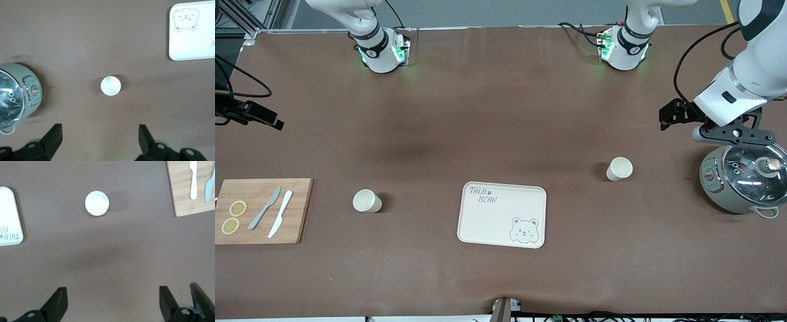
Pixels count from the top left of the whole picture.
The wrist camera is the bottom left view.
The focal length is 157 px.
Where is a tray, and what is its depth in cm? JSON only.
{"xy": [7, 217], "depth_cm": 59.7}
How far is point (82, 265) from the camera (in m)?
0.615
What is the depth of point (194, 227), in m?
0.564
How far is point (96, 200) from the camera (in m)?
0.496
